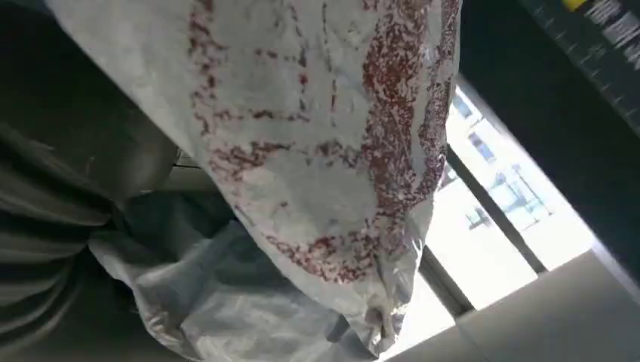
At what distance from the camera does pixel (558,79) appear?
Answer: Around 0.194 m.
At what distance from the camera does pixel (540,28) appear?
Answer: Around 0.193 m.
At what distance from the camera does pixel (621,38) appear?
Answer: Around 0.181 m.
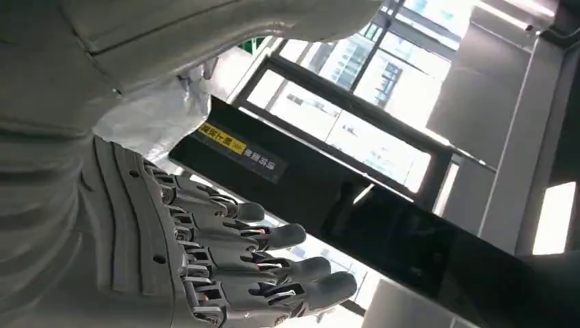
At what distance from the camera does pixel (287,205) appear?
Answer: Around 0.526 m.
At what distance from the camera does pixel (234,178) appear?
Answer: Around 0.528 m.
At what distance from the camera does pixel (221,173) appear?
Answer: Around 0.528 m.
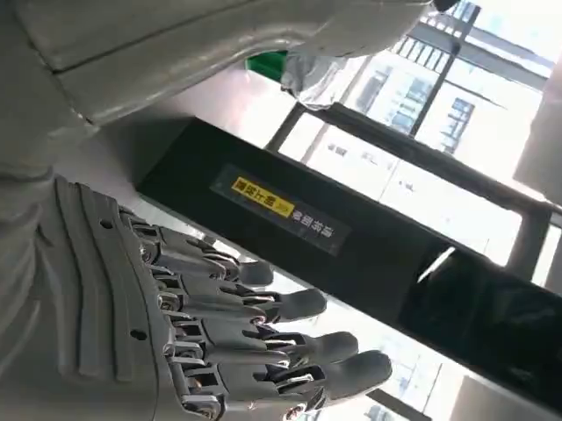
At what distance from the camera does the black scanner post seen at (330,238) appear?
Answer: Around 0.515 m.
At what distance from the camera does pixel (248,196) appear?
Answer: Around 0.536 m.
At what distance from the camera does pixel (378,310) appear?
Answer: Around 0.484 m.
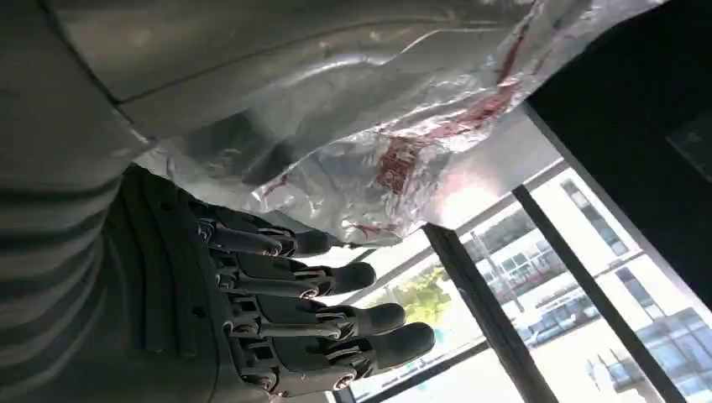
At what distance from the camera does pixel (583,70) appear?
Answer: Around 0.301 m.
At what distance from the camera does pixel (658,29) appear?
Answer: Around 0.276 m.
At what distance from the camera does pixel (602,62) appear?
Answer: Around 0.294 m.
